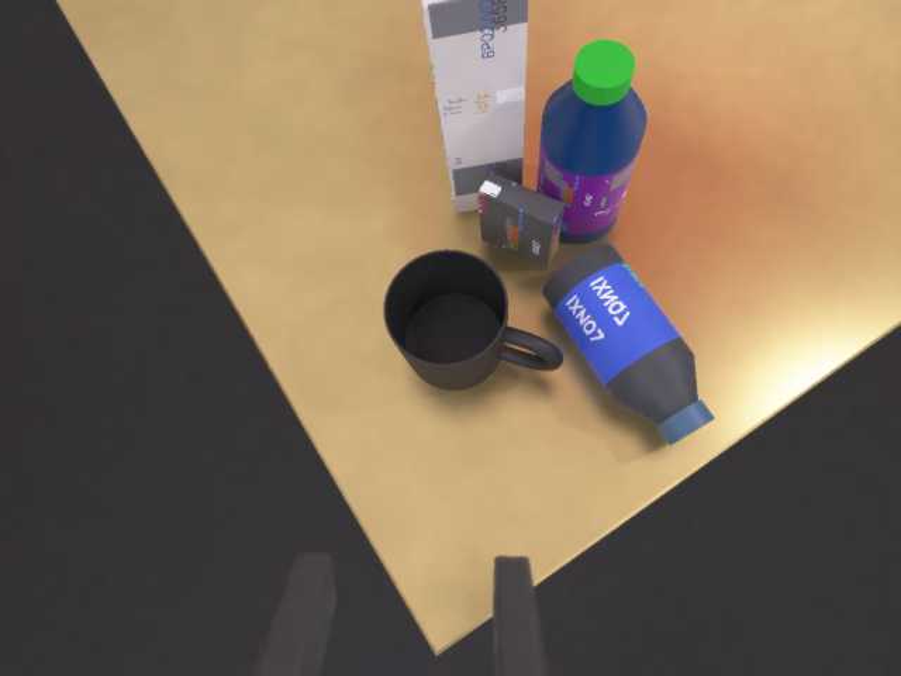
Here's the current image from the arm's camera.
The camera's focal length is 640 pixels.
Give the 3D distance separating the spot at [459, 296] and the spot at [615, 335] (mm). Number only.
112
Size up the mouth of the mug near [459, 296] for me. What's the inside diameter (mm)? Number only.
69
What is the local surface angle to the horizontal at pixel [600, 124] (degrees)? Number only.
60
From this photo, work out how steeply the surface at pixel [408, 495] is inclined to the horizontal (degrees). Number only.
0
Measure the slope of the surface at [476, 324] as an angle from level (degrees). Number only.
0
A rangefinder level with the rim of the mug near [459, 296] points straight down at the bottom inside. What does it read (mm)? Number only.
58
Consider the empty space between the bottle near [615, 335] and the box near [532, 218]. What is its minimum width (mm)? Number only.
21
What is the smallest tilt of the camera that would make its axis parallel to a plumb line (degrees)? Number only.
19
